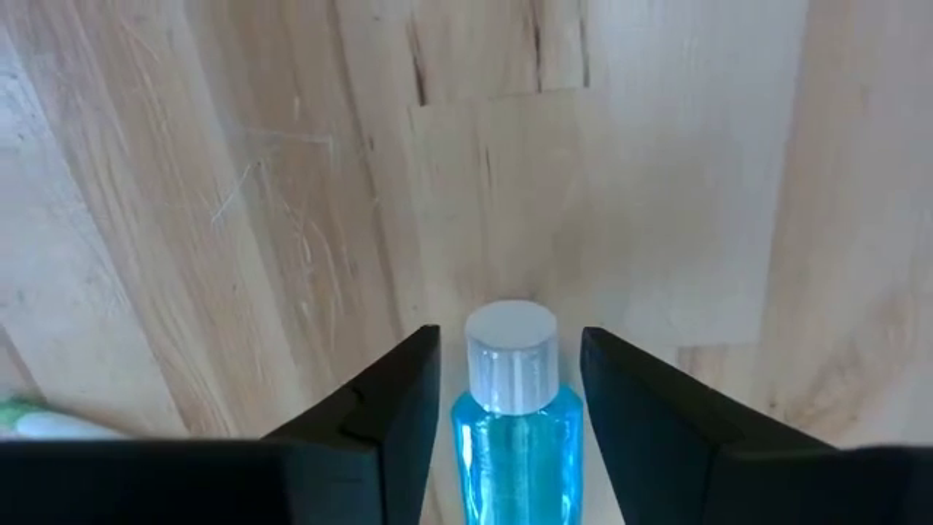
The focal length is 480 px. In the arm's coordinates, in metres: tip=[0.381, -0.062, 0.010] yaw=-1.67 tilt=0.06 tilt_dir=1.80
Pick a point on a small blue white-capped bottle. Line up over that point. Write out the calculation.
Small blue white-capped bottle: at (518, 436)
Spot straight below the gripper: (512, 345)
Gap right in the image ≈ 0.002 m
Gap up in the image ≈ -0.023 m
Image right, in the arm's axes = (cos(yaw), sin(yaw)) = (cos(-1.67), sin(-1.67)) = (-0.099, -0.995)
Image up, in the arm's axes = (-sin(yaw), cos(yaw)) = (0.995, -0.099)
Move = gap right * image right + gap up * image up = 0.002 * (-0.099, -0.995) + (-0.023) * (0.995, -0.099) = (-0.023, 0.000) m
New position = tip + move = (0.381, -0.062) + (-0.023, 0.000) = (0.358, -0.062) m
Length of the move = sqrt((-0.023)^2 + 0.000^2) = 0.023 m
Lined up already (within 0.02 m)? 0.023 >= 0.02, so no
